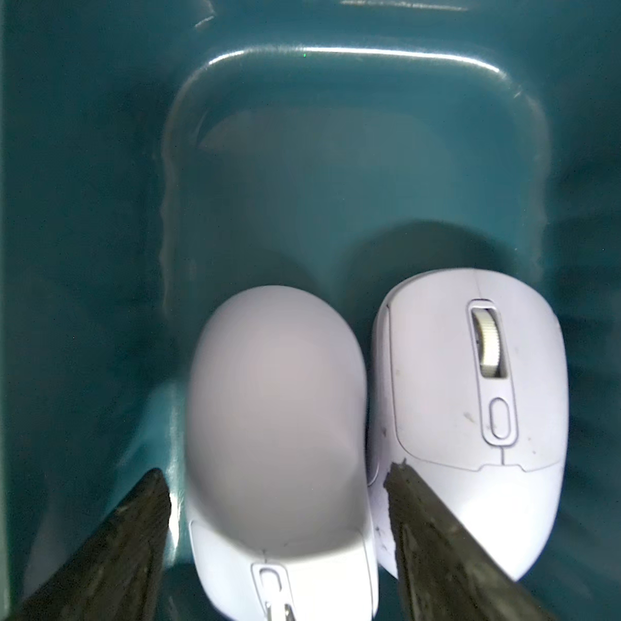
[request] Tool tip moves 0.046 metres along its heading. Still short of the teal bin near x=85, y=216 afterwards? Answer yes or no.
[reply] No.
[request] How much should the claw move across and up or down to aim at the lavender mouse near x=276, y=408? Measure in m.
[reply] Left by 0.001 metres; up by 0.018 metres.
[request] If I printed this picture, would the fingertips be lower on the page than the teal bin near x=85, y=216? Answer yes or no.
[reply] Yes.
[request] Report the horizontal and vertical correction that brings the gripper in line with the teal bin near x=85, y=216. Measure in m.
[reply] Left by 0.049 metres; up by 0.065 metres.
